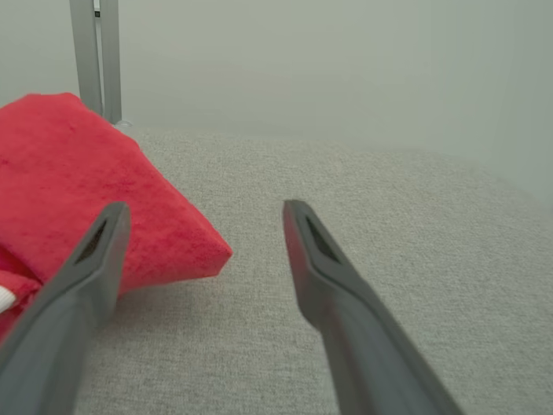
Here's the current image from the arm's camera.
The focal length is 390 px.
Prompt: camera to the spot at <276, 143> distance pls
Response: Close to 16.6 inches.

Prompt: Need to know the nearer one: the spot at <544, 71> or the spot at <413, 360>.
Response: Closer: the spot at <413, 360>

Prompt: Can you tell if the spot at <239, 233> is closer to the camera than the spot at <221, 372>? Reply YES or NO.
Response: NO

Prompt: how far away is the spot at <197, 345> from the camera in this shot
Response: 8.0 inches from the camera.

